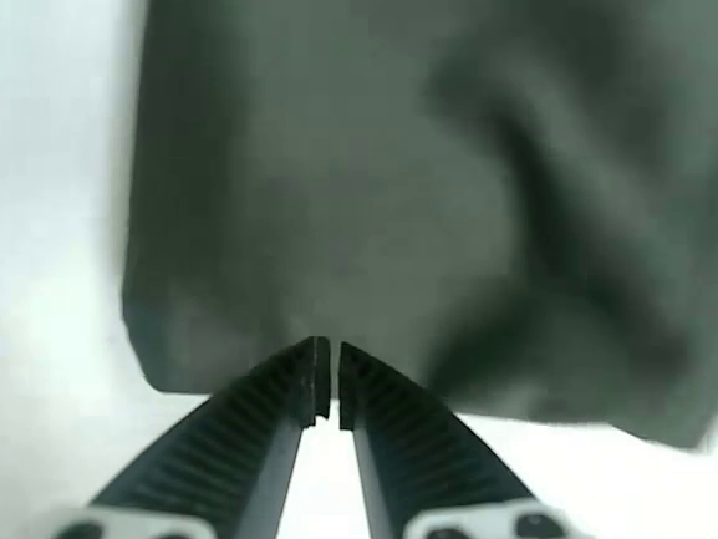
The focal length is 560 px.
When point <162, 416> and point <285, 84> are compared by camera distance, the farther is point <162, 416>.
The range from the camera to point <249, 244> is 18.0 centimetres.
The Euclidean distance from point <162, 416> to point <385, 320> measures 8.5 centimetres.
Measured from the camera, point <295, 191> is 17.5 centimetres away.
